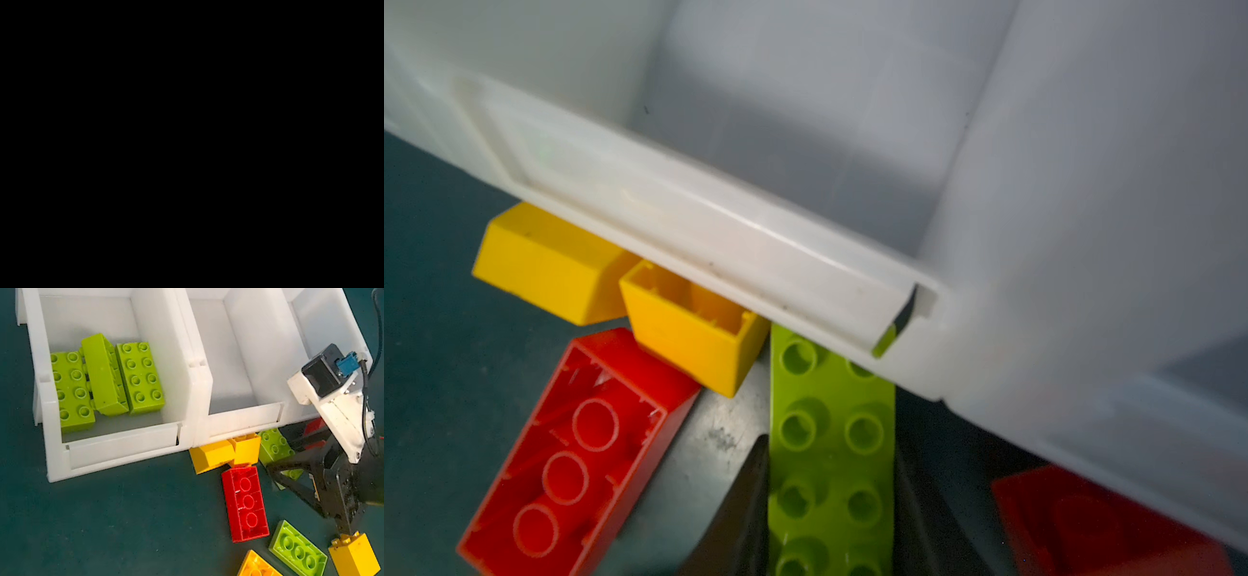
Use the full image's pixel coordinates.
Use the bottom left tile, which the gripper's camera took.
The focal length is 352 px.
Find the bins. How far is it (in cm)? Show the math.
Position in the image: (120, 449)
Edges: (31, 351), (181, 316)
Apparent size = √((181 − 31)² + (351 − 316)²) = 154 px
True size ≈ 11.7 cm
Distance = focal length × true size / apparent size = 352 × 11.7 / 154 = 26.7 cm
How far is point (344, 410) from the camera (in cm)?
29.7
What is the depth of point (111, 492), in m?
0.300
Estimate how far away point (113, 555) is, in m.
0.284
